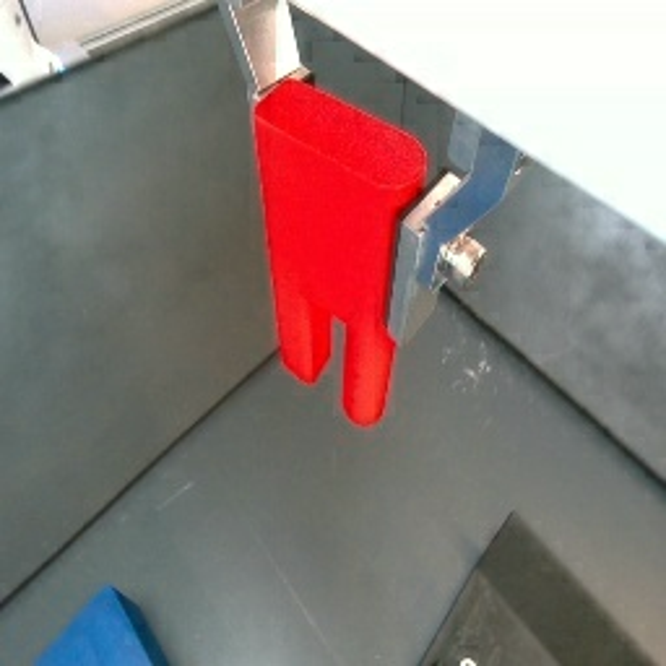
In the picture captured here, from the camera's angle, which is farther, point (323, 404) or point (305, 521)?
point (323, 404)

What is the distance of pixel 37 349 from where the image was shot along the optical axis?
0.27 metres

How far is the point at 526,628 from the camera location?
0.878ft

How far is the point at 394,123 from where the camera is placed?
0.43 metres

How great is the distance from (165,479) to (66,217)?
0.16m

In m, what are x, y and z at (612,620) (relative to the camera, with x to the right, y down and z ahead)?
(0.175, 0.132, 0.246)

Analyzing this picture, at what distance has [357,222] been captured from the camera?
0.12 metres

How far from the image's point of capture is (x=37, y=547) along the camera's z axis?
0.908 ft

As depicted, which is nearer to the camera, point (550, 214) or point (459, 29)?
point (459, 29)

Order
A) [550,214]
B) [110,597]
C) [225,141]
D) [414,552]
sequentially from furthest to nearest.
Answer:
[550,214], [225,141], [414,552], [110,597]

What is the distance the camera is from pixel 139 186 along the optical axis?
30.0 cm

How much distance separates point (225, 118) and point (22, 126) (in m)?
0.14

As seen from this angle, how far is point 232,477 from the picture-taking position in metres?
0.32

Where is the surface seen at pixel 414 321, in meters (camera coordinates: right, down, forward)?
(0.029, -0.003, 0.131)

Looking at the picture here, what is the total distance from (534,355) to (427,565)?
174 mm

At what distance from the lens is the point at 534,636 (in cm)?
26.5

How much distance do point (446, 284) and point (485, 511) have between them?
0.17m

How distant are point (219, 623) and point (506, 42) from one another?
293mm

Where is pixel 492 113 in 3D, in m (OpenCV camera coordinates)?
(0.030, -0.029, 0.072)

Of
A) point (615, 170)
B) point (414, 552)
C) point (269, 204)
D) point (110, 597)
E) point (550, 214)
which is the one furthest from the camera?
point (550, 214)

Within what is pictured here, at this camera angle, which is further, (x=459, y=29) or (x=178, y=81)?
(x=178, y=81)

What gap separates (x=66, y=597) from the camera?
0.28 m

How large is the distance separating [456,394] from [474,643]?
148 millimetres
